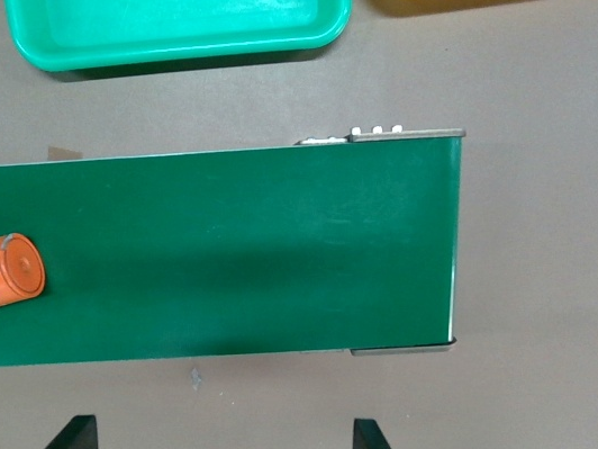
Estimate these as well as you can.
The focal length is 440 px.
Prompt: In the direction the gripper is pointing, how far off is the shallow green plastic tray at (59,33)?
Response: The shallow green plastic tray at (59,33) is 20.8 centimeters ahead.

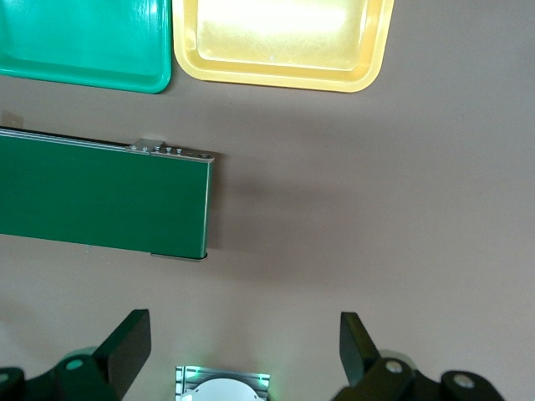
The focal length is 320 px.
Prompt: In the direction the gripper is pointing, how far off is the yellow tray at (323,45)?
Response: The yellow tray at (323,45) is 29.2 centimeters ahead.

